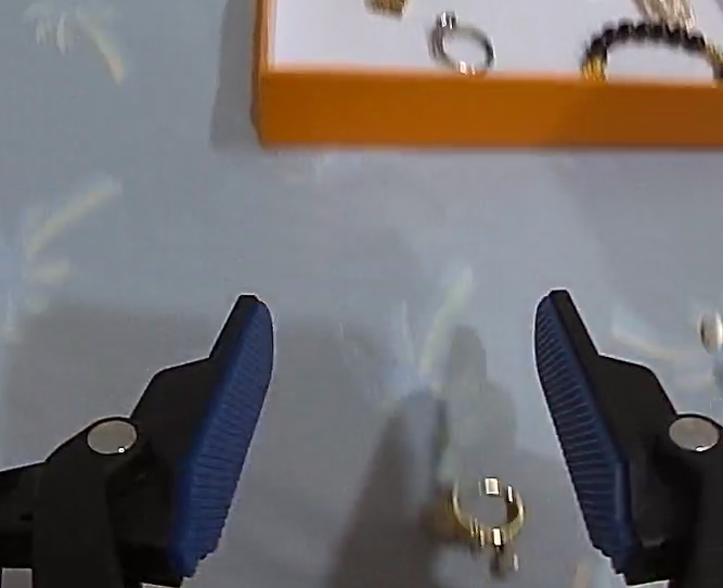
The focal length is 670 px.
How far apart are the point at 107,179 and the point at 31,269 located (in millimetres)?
35

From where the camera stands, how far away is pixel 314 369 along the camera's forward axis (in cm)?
16.0

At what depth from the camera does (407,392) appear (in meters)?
0.159

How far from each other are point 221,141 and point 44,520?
0.138 meters

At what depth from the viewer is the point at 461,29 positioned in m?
0.215

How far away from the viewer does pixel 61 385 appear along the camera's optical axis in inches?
5.92

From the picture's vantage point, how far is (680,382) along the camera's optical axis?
6.47 inches

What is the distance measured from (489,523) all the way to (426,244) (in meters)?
0.075

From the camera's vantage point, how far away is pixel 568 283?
0.176m

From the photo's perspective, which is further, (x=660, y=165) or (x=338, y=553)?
(x=660, y=165)

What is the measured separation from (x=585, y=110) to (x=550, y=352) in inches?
3.74

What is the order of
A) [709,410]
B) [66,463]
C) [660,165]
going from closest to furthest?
[66,463], [709,410], [660,165]

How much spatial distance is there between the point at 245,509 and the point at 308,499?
1.4cm

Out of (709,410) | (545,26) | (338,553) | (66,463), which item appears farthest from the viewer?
(545,26)

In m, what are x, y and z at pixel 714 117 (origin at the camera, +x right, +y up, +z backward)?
(0.113, 0.052, -0.186)

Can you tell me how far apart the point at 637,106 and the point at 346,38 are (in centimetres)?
9.9

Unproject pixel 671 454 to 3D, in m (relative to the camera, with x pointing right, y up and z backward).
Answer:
(0.038, -0.022, -0.077)

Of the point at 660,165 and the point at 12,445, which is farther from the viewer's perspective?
the point at 660,165

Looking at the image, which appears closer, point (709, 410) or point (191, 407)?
point (191, 407)

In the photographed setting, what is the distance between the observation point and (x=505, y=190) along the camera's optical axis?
0.188m

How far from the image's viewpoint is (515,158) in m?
0.193

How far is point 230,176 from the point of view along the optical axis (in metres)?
0.182

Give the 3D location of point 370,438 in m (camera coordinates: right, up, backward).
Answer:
(0.002, -0.034, -0.153)
